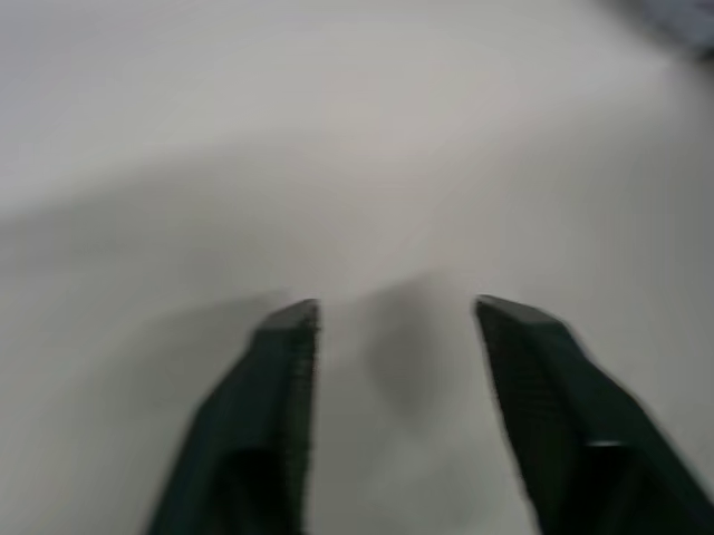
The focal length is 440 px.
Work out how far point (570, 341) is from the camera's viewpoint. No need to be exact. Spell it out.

seven centimetres

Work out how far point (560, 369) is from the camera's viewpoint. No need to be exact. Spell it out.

seven centimetres

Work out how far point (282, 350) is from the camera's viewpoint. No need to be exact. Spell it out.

seven centimetres

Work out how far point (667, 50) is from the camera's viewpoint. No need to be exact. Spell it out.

twenty centimetres

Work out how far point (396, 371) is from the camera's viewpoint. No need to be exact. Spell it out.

eleven centimetres

